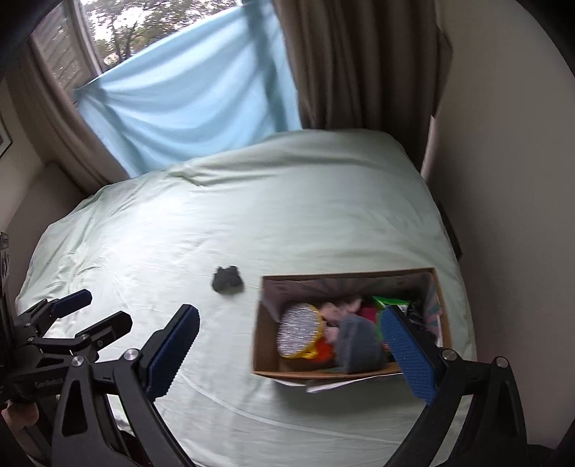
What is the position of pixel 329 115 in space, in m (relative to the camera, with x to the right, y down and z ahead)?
(0.142, -0.455, 0.675)

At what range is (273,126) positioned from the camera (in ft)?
3.050

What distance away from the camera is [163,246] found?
0.596 meters

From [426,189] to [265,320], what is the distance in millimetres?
542

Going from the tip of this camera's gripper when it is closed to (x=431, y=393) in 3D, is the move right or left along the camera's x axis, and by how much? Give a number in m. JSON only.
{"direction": "right", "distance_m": 0.052}

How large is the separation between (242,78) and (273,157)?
1.456ft

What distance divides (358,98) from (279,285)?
699 millimetres

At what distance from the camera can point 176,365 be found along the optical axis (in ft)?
0.264

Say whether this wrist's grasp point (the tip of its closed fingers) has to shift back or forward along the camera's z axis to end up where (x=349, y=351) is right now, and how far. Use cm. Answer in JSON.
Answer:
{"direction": "forward", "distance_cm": 14.4}

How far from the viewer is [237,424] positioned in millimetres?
320

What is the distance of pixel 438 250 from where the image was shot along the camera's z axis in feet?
1.370

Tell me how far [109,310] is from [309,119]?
3.101 ft

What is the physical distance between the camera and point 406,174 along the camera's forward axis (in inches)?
22.22

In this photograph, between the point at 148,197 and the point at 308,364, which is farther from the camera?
the point at 148,197

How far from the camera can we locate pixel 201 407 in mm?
344

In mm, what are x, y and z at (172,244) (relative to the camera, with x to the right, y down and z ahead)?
(-346, -1, 594)

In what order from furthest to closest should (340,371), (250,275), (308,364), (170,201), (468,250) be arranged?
1. (170,201)
2. (468,250)
3. (250,275)
4. (308,364)
5. (340,371)

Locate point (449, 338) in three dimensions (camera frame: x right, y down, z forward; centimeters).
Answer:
(24.3, 14.1, 24.6)

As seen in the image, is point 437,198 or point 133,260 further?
point 437,198

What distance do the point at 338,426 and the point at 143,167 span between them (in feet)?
4.850

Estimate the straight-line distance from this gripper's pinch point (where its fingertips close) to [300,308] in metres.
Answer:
0.261

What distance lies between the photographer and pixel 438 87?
1.683 feet

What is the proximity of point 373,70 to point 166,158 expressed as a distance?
1098 millimetres

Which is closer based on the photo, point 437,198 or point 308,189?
point 308,189

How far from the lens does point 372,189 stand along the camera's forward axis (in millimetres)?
554

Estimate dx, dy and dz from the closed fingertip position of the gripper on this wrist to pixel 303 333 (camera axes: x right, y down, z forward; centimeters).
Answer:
(2.4, 11.0, 21.7)

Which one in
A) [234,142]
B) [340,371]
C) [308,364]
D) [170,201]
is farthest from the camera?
[234,142]
